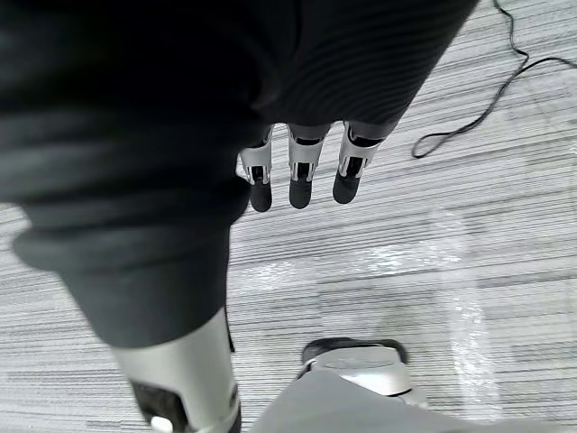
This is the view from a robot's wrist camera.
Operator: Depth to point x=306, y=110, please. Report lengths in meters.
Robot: Looks like 0.074 m.
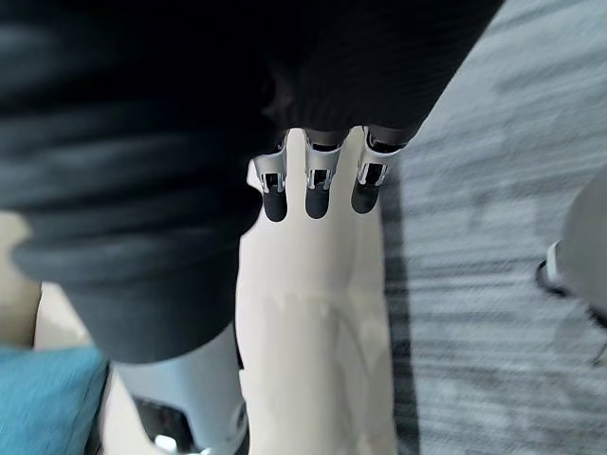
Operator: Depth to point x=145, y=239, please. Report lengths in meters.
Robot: Looks like 0.052 m.
